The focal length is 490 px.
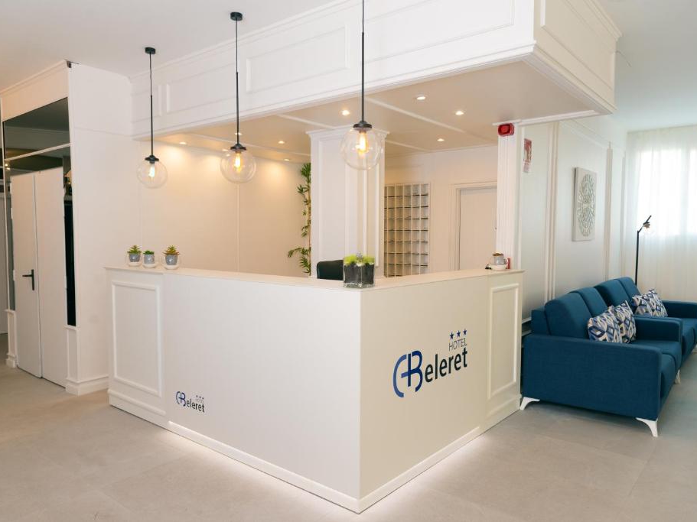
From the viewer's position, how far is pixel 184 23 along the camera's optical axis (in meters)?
3.63

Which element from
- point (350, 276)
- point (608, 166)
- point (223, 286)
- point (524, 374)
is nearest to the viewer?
point (350, 276)

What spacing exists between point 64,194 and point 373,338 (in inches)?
142

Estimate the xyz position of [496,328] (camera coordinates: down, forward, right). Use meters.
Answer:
(0.51, 3.70, 1.12)

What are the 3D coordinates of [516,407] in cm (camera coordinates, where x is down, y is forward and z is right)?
(123, 409, 141)

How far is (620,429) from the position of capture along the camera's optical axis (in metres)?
3.67

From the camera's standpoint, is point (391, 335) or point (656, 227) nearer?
point (391, 335)

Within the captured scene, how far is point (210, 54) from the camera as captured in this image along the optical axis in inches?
163

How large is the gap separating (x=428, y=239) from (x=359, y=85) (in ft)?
11.4

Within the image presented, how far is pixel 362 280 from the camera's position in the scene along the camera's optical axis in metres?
2.61

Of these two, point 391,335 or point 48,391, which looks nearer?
point 391,335

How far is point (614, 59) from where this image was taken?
387 centimetres

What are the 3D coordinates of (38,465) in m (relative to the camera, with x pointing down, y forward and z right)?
(1.30, 3.18, -1.97)

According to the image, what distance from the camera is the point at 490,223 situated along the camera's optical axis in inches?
234

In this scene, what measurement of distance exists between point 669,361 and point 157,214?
4991 millimetres

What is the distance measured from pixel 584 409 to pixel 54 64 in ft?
18.4

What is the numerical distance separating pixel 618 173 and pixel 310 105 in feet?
18.2

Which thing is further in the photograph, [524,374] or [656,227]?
[656,227]

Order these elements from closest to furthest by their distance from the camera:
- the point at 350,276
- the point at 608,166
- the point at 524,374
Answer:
the point at 350,276 < the point at 524,374 < the point at 608,166

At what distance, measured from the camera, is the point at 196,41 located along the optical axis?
3.98 m

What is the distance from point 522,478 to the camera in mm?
2926

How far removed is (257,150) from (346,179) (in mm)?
1572

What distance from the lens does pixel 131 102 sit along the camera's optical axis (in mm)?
4952
